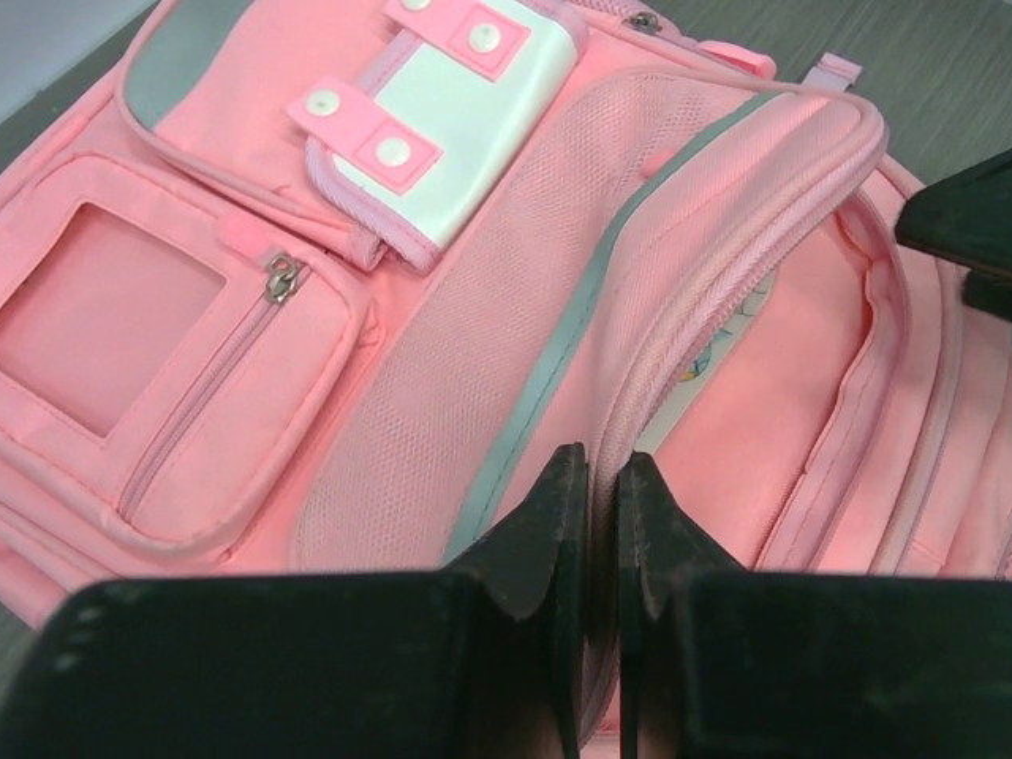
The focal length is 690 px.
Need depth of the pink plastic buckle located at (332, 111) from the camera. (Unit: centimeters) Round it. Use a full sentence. The depth of the pink plastic buckle located at (332, 111) is 25 cm.
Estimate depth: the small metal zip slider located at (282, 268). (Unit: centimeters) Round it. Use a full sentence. Relative to the camera, the small metal zip slider located at (282, 268) sits at a depth of 23 cm.
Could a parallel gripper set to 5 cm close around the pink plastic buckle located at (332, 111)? yes
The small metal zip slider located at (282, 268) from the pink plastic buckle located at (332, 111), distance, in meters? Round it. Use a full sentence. The straight-line distance between the small metal zip slider located at (282, 268) and the pink plastic buckle located at (332, 111) is 0.06 m.
